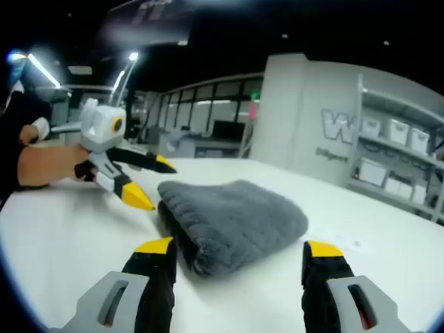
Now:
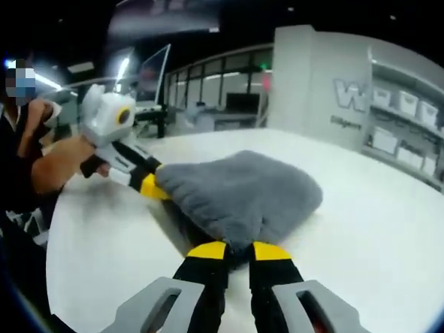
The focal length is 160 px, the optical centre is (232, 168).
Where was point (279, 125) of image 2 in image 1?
[262, 157]
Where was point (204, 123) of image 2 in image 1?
[185, 148]
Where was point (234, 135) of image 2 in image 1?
[199, 164]
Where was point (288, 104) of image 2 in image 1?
[273, 135]
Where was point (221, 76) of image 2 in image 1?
[211, 102]
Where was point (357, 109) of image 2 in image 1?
[344, 141]
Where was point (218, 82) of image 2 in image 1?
[207, 108]
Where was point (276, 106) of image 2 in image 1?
[261, 136]
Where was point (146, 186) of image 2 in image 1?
moved
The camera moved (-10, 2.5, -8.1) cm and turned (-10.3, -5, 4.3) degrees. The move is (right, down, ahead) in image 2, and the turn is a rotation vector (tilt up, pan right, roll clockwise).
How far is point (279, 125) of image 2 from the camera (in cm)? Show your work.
Match in image 1: (262, 157)
Lens distortion: small
With the camera's turn undone = (262, 157) rotated by (10.3, 5, -4.3) degrees = (276, 124)
Shift in x = 276 − 279 = -3 px, too small to triangulate
Estimated depth ≈ 265.0 cm
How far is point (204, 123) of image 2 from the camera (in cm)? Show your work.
Match in image 1: (185, 148)
Lens distortion: small
With the camera's turn undone = (185, 148) rotated by (10.3, 5, -4.3) degrees = (196, 122)
Shift in x = 196 − 204 = -8 px, too small to triangulate
Estimated depth ≈ 224.5 cm
